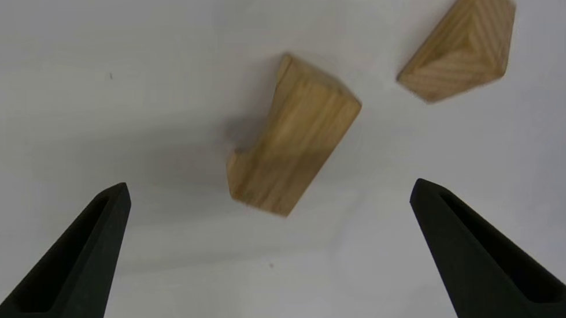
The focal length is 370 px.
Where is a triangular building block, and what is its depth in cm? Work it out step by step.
Position in the image: (458, 50)
Edges: (436, 25), (501, 77)
Size in pixels = √((501 − 436)² + (77 − 25)²) = 83 px
Physical size ≈ 3.3 cm
Depth = focal length × physical size ÷ size in pixels = 370 × 3.3 ÷ 83 = 14.7 cm
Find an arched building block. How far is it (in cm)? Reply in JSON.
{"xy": [289, 138], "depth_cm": 14.6}
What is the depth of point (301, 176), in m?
0.158
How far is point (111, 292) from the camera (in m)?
0.230
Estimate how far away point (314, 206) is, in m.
0.207
